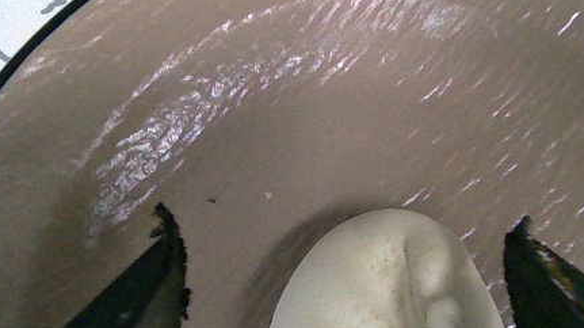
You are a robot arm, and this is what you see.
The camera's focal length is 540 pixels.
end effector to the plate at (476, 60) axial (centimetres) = 6
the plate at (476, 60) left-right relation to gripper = right
